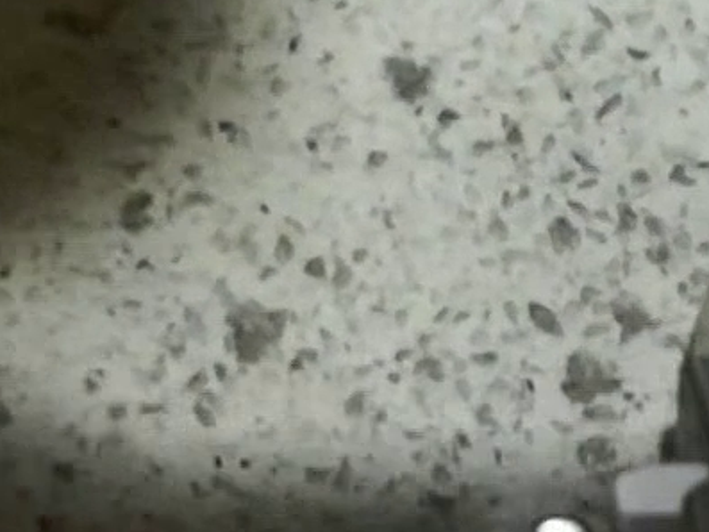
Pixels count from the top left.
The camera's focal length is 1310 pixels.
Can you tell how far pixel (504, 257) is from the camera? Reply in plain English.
Estimated at 22.3 cm.
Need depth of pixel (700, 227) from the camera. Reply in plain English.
About 21.5 cm from the camera.
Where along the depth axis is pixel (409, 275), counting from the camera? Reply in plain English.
It's roughly 22.6 cm from the lens.
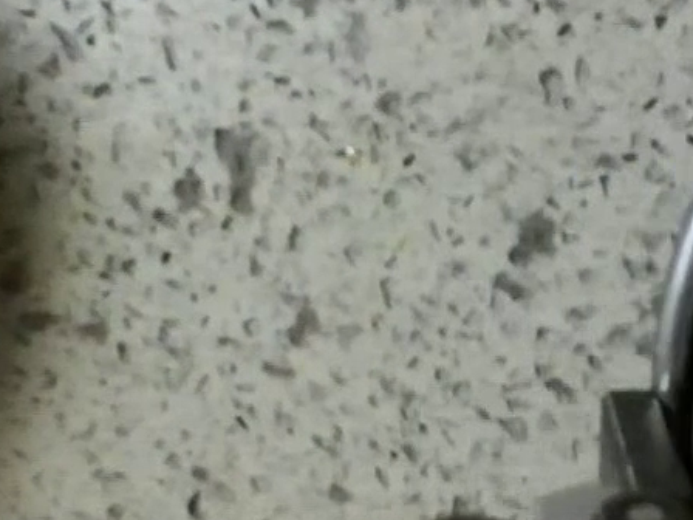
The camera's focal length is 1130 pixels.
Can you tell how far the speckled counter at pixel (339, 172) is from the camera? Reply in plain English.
Estimated at 19.0 cm.
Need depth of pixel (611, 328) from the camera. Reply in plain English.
About 18.6 cm from the camera.
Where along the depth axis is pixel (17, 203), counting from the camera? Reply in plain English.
It's roughly 20.0 cm from the lens.
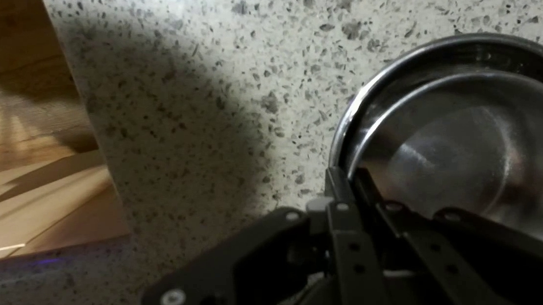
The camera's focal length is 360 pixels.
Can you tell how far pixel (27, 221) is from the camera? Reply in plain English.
Estimated at 48.1 cm.
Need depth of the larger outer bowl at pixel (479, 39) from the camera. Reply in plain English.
About 16.0 cm from the camera.
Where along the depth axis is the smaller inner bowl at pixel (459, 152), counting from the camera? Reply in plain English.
It's roughly 19.0 cm from the lens.
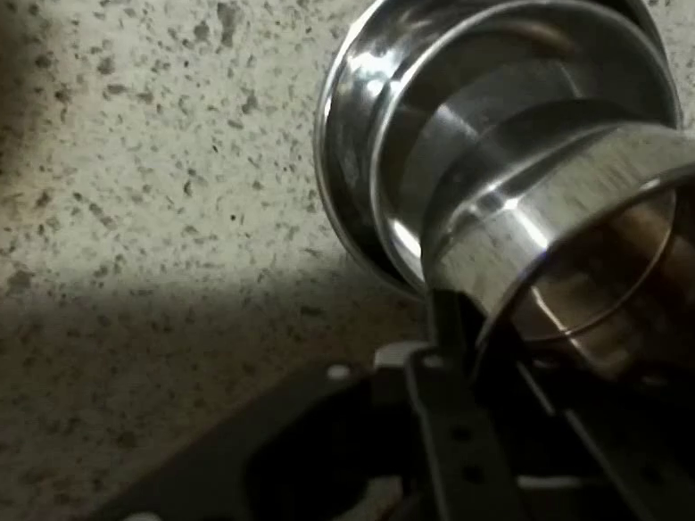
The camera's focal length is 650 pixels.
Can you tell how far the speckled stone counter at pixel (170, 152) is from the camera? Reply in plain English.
Estimated at 23.7 cm.
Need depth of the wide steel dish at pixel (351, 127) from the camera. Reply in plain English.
About 23.1 cm from the camera.
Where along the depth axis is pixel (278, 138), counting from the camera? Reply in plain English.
It's roughly 24.3 cm from the lens.
